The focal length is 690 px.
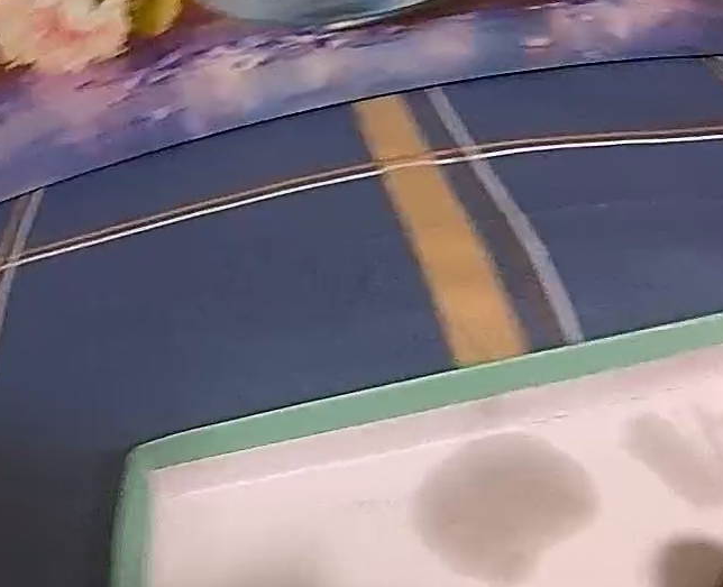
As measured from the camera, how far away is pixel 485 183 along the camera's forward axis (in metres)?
0.318

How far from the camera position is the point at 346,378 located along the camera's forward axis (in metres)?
0.249

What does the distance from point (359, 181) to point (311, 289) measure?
74mm

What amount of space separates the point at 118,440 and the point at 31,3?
24.6cm

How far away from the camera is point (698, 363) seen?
230mm

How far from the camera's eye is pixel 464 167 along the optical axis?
0.328 metres

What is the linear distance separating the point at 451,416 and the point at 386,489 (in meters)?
0.032

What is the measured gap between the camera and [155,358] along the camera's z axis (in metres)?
0.269

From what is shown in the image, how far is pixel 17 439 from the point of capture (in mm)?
250

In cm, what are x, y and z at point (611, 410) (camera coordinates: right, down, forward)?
(9.0, 3.7, 23.1)

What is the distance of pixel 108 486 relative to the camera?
23.1 centimetres

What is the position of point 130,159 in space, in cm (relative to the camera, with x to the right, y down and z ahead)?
(-13.0, -8.1, 38.1)

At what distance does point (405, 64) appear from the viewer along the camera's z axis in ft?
1.246

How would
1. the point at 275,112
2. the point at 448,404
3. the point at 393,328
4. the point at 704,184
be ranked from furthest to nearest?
the point at 275,112
the point at 704,184
the point at 393,328
the point at 448,404

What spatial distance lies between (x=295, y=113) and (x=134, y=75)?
9.3 centimetres

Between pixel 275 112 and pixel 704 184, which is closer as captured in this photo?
pixel 704 184

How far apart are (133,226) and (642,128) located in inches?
10.74

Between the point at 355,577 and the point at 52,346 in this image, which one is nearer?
the point at 355,577

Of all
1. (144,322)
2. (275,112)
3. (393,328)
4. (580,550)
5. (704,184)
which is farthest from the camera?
(275,112)

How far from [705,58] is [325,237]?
0.975ft

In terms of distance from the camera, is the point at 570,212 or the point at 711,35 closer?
the point at 570,212

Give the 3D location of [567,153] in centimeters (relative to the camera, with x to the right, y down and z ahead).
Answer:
(10.4, -7.2, 33.0)

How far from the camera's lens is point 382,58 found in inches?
14.79
